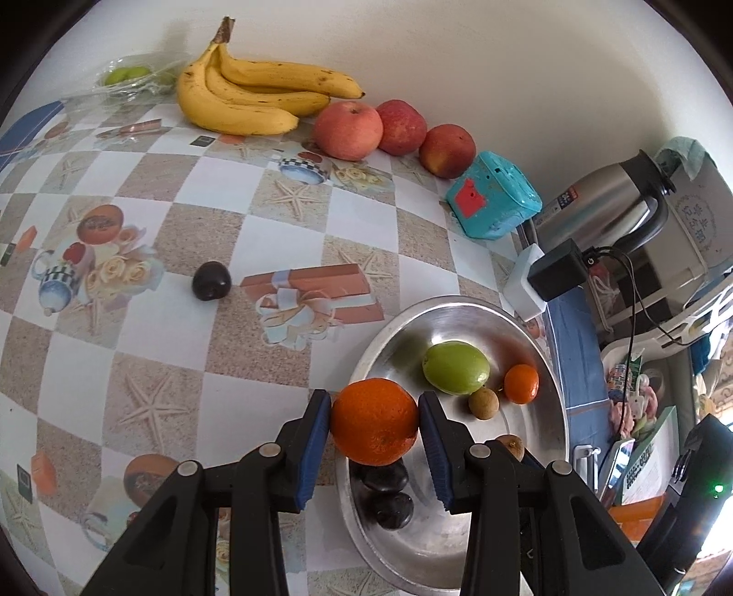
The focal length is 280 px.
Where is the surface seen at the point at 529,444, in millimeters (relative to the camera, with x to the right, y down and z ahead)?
(155, 120, 226)

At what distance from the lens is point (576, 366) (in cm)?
32.3

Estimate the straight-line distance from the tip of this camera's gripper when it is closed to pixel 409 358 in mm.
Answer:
79

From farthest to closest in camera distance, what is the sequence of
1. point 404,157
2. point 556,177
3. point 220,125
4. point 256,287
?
point 556,177 > point 404,157 > point 220,125 > point 256,287

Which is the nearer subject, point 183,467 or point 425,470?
point 183,467

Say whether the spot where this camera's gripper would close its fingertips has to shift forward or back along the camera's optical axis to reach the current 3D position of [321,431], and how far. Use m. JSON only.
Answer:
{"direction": "back", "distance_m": 0.034}

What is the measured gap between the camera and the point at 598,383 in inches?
13.62

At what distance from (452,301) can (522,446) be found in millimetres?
119

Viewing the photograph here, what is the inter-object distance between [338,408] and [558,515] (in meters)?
0.088

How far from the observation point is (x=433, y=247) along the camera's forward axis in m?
0.269

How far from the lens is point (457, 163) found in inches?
12.18

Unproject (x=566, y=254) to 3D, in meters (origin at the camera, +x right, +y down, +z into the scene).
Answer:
(0.197, -0.069, 0.230)

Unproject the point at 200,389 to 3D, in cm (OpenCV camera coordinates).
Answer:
(-10.1, 3.9, 14.2)

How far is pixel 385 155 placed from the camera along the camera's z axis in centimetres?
31.1

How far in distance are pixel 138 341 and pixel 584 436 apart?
0.485 meters

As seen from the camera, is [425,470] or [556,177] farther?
[556,177]

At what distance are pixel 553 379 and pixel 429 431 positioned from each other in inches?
8.23

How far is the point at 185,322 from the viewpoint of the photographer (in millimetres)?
150

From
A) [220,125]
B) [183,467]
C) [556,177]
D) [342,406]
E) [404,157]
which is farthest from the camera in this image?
[556,177]

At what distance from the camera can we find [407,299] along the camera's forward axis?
22.8cm

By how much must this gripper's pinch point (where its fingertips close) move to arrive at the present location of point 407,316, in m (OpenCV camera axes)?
(0.023, -0.039, 0.051)

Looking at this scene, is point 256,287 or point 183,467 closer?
point 183,467

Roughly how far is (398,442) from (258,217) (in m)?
0.188

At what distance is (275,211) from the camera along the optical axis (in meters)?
0.206

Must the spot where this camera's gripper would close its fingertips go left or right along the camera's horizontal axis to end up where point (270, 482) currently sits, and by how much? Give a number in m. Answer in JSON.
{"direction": "left", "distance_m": 0.028}

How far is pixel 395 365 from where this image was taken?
19.5 cm

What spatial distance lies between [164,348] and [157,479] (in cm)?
8.0
